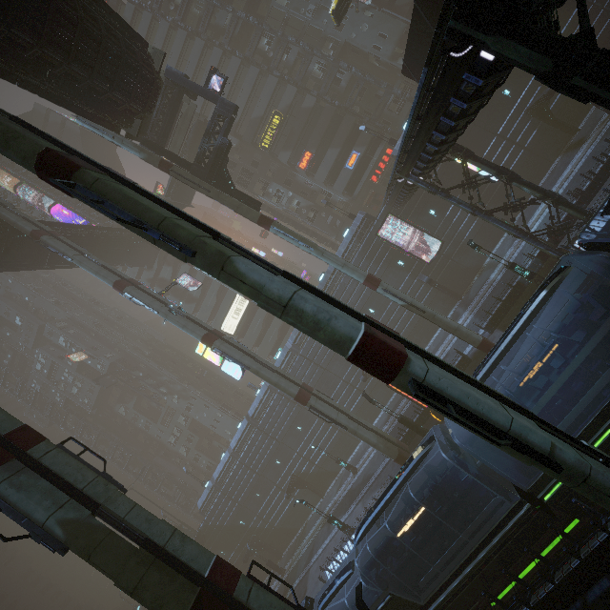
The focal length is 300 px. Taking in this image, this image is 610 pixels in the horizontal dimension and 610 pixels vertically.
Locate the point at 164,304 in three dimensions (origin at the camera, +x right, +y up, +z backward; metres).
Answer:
(-12.14, 0.04, -26.34)

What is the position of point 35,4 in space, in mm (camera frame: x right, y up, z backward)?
(-11139, 12440, -12617)

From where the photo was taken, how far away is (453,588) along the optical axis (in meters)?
11.7

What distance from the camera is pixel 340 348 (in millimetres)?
6863

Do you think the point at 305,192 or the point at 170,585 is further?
the point at 305,192

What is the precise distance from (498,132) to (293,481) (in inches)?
1779

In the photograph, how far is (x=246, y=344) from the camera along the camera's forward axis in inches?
2019

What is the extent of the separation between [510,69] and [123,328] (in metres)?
74.0

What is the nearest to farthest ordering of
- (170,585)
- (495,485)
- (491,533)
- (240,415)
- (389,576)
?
(170,585) < (491,533) < (495,485) < (389,576) < (240,415)

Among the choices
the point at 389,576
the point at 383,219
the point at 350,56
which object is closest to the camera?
the point at 389,576

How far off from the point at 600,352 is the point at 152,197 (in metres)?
16.1

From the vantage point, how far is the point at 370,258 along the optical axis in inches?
1329

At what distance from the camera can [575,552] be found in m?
9.31

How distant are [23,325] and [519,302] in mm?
82546

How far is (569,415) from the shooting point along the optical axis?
10.2m

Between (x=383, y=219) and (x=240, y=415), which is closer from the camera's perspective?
(x=383, y=219)

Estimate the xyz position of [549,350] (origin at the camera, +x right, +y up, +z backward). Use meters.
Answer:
(7.97, -1.48, -9.94)

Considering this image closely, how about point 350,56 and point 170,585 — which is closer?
point 170,585

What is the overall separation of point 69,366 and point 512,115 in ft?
256

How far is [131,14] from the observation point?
43938 millimetres

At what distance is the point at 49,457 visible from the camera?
11.4 metres

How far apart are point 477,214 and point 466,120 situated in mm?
10312

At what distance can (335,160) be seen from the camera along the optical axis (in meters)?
42.1
